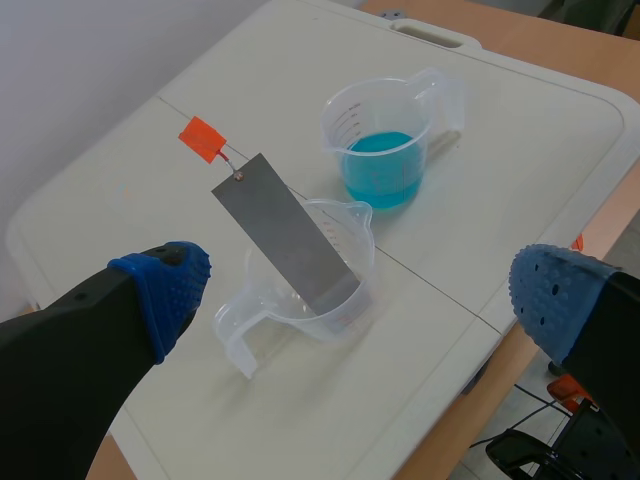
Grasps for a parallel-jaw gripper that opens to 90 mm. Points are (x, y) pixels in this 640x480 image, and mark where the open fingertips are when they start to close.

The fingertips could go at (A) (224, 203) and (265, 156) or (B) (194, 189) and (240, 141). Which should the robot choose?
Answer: B

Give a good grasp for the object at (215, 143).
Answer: [[199, 188], [239, 144]]

